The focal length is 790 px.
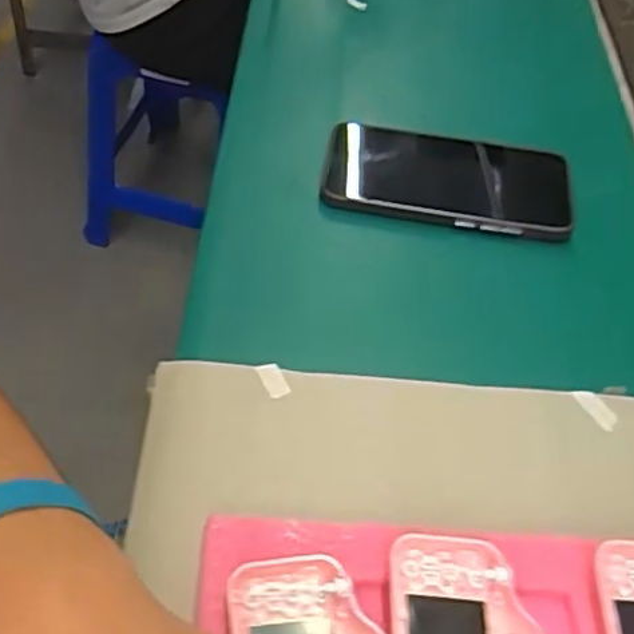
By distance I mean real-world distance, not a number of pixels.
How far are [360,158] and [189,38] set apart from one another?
1.811 feet

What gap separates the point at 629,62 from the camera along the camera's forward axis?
641mm

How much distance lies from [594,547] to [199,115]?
1361mm

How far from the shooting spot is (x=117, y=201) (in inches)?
51.72

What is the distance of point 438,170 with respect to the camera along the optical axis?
53.2 centimetres

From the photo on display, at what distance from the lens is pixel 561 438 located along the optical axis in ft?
1.422

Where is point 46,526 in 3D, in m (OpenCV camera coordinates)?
(-0.104, 0.079, 0.303)

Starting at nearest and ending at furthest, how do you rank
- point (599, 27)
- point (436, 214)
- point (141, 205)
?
point (436, 214), point (599, 27), point (141, 205)

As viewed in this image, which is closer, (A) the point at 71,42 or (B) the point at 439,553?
(B) the point at 439,553

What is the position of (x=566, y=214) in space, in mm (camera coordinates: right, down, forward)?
(159, -67, 511)

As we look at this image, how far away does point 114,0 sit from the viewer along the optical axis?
96.5 cm

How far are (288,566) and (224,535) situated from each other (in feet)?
0.112

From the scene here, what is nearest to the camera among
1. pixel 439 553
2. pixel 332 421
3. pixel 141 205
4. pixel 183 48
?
pixel 439 553

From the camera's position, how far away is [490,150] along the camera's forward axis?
1.810 feet

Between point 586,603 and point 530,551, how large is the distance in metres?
0.030

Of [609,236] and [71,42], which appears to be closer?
[609,236]

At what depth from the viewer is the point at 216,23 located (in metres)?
0.961

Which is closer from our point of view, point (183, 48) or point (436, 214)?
point (436, 214)

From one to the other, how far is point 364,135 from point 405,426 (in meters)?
0.215

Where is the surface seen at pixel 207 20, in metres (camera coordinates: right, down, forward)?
(-0.138, -0.376, 0.960)

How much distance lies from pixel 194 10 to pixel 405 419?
2.342 ft

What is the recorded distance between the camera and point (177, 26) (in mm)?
971

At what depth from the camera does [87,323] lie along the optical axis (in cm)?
185.6
